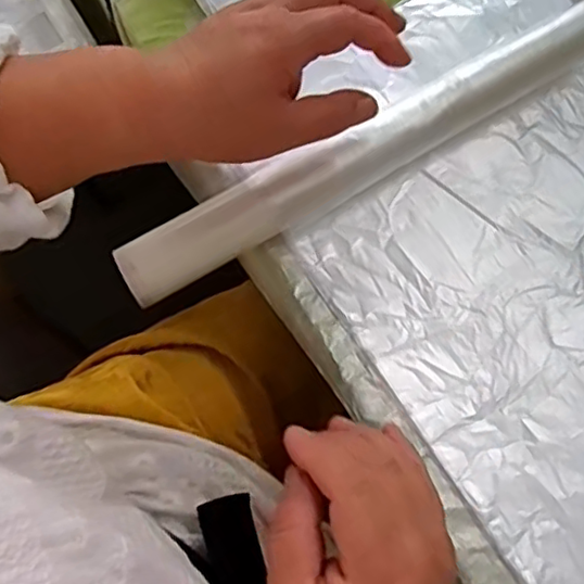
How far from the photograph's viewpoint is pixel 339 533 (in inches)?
11.72

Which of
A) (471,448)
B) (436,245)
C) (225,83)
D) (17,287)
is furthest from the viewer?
(17,287)

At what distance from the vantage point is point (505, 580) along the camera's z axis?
37.7 cm

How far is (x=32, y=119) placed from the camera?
0.326 meters

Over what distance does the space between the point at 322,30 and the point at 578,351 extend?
25.3 centimetres

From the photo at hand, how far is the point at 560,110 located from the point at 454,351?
20.1 cm

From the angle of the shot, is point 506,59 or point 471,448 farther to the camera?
point 506,59

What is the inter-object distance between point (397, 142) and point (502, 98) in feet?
0.277

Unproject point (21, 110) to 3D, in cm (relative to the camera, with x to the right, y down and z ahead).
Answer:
(-13.0, -8.9, 32.5)

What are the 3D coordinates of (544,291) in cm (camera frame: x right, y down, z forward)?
(16.6, 0.0, 42.2)

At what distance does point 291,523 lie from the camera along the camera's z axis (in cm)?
31.8

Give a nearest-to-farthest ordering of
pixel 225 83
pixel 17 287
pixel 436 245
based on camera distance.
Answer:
pixel 225 83 < pixel 436 245 < pixel 17 287

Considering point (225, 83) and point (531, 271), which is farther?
point (531, 271)

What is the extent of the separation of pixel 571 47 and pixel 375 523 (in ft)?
1.147

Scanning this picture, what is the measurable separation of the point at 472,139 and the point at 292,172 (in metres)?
0.139

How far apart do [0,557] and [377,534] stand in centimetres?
14.2

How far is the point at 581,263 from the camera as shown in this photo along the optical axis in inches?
16.76

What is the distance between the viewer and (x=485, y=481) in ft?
1.279

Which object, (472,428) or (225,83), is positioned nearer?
(225,83)

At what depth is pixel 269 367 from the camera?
501 mm

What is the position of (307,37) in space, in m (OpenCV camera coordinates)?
(0.008, -0.131, 0.327)

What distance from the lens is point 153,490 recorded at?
16.02 inches

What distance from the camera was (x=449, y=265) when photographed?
1.411 feet
